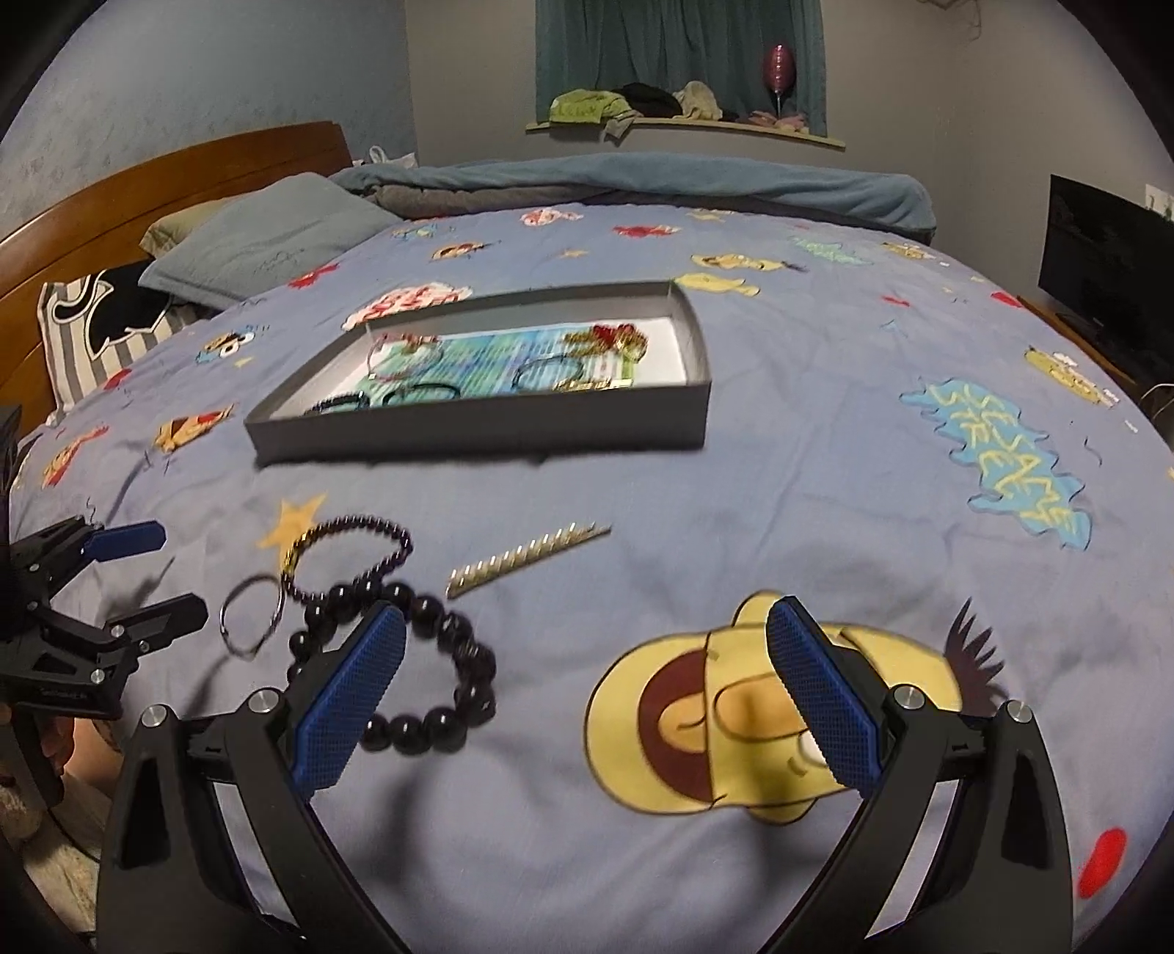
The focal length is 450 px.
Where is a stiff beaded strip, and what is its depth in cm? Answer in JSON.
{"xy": [486, 571], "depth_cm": 17.2}
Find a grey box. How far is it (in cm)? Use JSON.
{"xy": [642, 415], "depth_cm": 21.1}
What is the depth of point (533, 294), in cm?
36.2
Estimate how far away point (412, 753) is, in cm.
13.0
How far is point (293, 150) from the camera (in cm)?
108.1
